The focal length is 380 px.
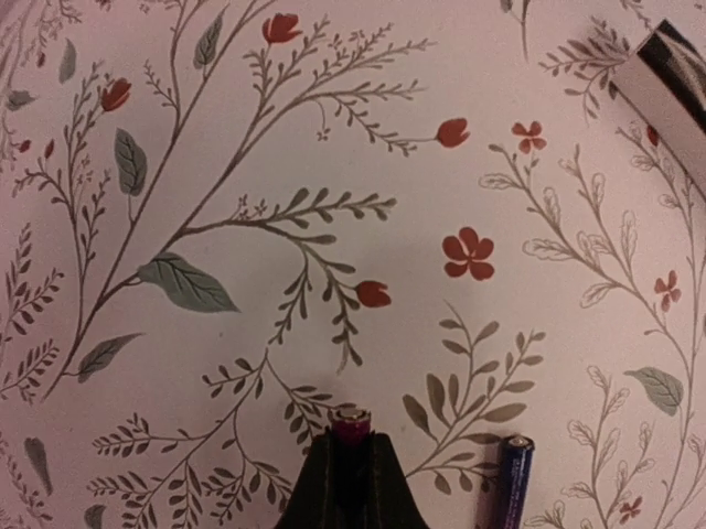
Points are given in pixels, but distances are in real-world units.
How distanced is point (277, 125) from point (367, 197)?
3.9cm

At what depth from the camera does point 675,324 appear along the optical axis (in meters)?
0.100

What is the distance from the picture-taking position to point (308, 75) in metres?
0.118

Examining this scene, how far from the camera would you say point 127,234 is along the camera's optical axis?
0.395 ft

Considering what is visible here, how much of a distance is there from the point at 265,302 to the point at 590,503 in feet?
0.453

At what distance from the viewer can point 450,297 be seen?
0.357 ft

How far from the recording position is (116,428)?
0.116 metres

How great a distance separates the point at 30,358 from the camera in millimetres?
122

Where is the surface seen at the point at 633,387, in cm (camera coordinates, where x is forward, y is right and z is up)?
(10.0, 9.9, -4.5)

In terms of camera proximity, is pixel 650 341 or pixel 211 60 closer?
pixel 650 341

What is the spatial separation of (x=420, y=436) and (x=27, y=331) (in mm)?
169

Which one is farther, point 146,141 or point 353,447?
point 146,141

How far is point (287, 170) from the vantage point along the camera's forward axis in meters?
0.116

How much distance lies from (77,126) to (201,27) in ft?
0.225

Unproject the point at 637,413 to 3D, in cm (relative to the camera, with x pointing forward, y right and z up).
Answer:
(9.9, 10.2, -5.5)

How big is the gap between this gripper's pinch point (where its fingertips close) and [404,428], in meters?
0.021

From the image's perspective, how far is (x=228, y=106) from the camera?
12.0 centimetres

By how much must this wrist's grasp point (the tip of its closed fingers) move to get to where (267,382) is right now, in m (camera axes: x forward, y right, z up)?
(0.018, -0.026, 0.013)

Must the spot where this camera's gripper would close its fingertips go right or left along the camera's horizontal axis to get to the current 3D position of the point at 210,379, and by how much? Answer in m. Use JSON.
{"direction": "left", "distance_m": 0.046}

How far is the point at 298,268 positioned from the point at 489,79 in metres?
0.090

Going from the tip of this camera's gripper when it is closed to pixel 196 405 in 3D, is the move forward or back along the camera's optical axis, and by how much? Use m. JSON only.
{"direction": "forward", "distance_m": 0.020}

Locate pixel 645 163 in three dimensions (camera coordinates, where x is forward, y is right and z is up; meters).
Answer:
(0.105, 0.108, 0.035)

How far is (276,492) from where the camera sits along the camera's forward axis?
10.9cm

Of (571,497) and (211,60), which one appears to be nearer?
(571,497)

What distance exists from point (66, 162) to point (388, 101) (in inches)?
5.30
